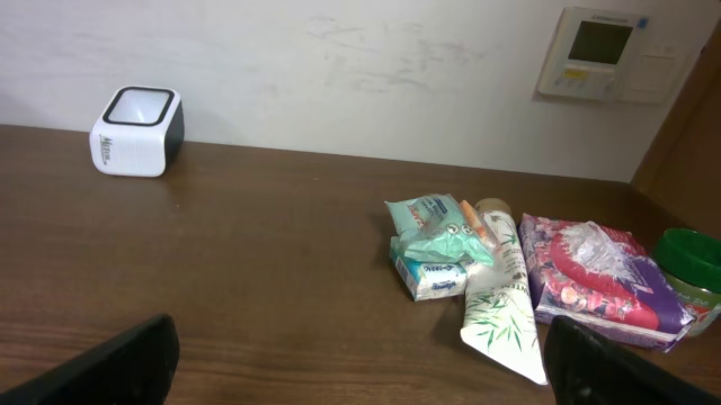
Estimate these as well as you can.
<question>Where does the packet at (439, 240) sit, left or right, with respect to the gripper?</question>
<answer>right</answer>
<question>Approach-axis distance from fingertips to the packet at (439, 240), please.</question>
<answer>22.0 cm</answer>
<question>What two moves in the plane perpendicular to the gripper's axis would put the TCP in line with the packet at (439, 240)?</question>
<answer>right by 7.4 cm and down by 10.1 cm</answer>
